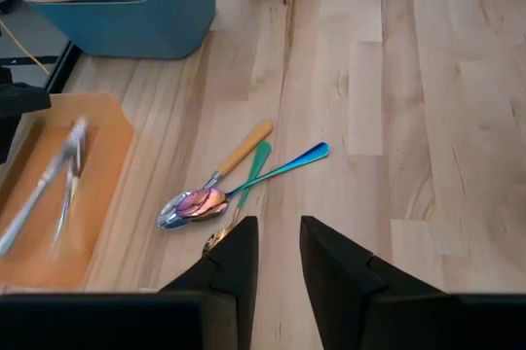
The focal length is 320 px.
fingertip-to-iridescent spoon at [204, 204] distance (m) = 0.269
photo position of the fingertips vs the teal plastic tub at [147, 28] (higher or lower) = lower
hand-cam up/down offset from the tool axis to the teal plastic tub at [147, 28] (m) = 0.105 up
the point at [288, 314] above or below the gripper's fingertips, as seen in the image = below
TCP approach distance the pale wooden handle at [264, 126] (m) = 0.327
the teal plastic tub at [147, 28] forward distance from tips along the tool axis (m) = 0.406
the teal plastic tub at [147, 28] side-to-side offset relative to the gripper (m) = 0.162 to the left
